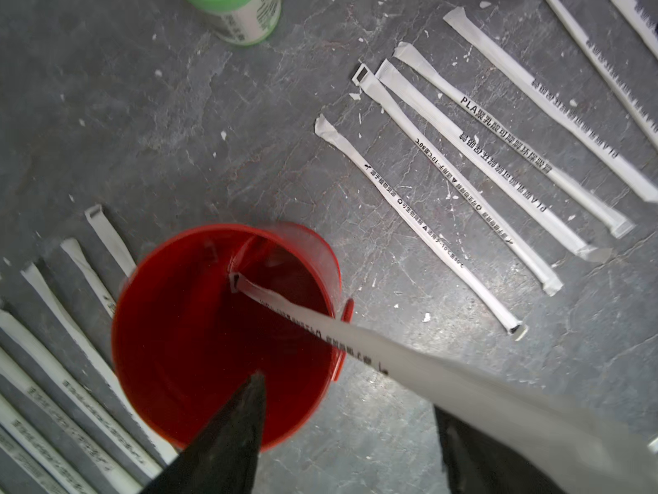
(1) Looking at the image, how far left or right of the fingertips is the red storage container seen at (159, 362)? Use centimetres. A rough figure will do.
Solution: 9 cm to the left
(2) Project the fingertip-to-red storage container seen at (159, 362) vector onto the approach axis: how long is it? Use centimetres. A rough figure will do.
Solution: 3 cm
